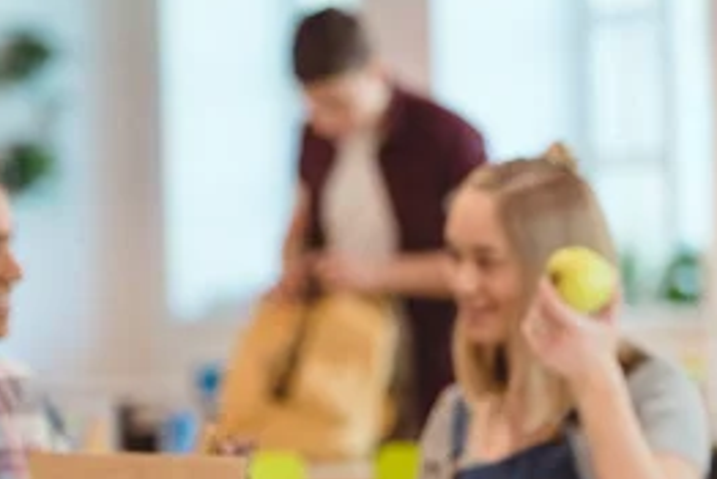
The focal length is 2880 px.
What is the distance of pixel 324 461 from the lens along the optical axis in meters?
6.73

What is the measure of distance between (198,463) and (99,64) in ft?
37.8

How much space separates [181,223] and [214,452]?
1083 cm

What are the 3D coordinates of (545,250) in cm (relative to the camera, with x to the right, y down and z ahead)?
(29, 2, 443)

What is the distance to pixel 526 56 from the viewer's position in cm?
1212

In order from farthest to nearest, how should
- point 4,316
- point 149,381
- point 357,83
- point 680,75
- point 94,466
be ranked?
1. point 149,381
2. point 680,75
3. point 357,83
4. point 4,316
5. point 94,466

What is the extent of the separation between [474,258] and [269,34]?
33.5 ft

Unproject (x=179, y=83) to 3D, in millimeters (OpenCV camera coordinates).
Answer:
(-914, -796, 14728)

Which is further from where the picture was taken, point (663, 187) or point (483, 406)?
point (663, 187)

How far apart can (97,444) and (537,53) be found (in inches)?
313

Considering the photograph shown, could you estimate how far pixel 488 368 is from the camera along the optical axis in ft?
14.7

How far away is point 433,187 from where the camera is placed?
708 cm

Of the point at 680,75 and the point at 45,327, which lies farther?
the point at 45,327

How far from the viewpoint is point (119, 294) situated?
1489 cm

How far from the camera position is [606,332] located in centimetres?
418

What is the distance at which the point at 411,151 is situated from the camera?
7.08 meters

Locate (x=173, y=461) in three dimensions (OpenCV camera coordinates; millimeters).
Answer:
(-229, 275, 3578)

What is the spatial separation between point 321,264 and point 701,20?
457cm

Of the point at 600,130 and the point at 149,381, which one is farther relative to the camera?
the point at 149,381

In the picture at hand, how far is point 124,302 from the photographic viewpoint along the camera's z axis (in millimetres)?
14910

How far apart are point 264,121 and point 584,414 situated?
10590 mm

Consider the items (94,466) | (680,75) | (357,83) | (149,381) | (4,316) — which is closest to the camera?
(94,466)

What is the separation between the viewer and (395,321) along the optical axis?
7000 mm
